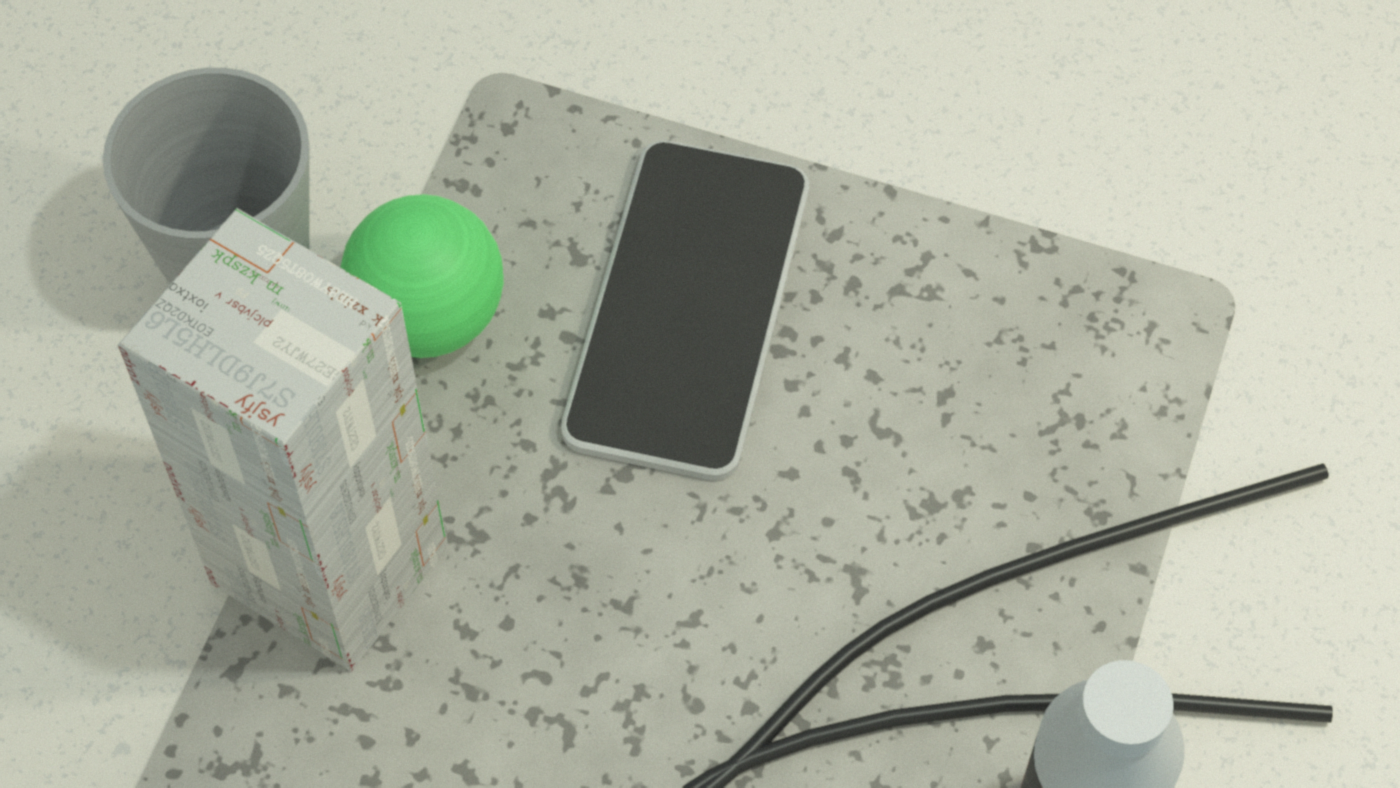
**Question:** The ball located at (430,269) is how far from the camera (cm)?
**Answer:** It's roughly 103.0 cm from the lens.

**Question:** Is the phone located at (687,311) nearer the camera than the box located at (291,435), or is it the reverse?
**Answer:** Looks like the box.

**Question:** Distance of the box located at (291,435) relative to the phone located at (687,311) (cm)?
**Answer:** Straight line: 27.2 cm.

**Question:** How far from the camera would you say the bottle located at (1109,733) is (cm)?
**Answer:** That's 86.4 cm.

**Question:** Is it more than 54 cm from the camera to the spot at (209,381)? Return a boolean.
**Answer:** true

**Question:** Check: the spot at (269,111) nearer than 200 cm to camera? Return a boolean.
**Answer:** true

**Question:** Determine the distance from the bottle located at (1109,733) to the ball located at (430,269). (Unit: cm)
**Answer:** That's roughly 33.6 cm.

